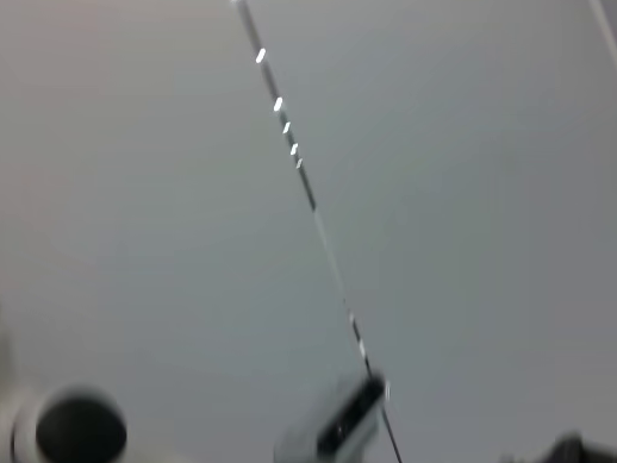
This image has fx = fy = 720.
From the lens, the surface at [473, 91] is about 0.84 m away.
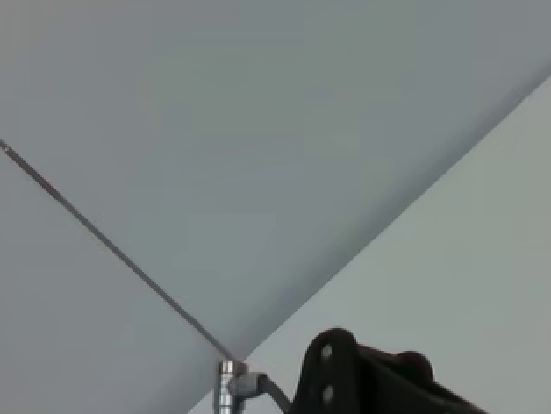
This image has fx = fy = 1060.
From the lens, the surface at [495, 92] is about 0.73 m away.
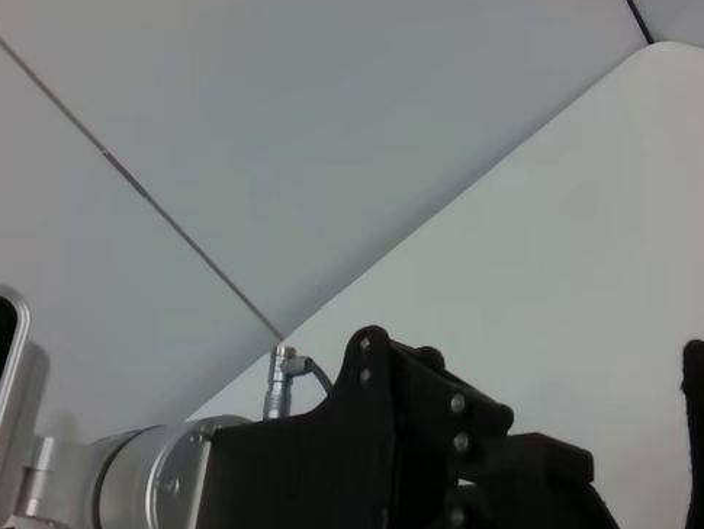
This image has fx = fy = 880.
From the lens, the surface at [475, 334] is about 0.61 m away.
